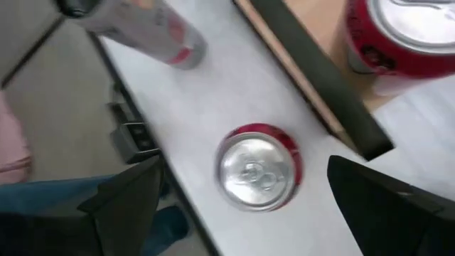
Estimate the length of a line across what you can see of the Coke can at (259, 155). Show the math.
True span ≈ 6.0 cm
Opposite edges: (259, 124), (259, 210)
Span in the image = 210 - 124 = 86 px
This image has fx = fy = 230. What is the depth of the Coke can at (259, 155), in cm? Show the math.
Distance = focal length * true span / span in the image = 230 * 6.0 / 86 = 16.0 cm
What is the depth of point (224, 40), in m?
0.29
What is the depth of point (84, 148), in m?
1.44
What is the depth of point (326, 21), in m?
0.21
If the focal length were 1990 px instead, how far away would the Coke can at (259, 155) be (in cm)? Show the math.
Distance = focal length * true span / span in the image = 1990 * 6.0 / 86 = 138.8 cm
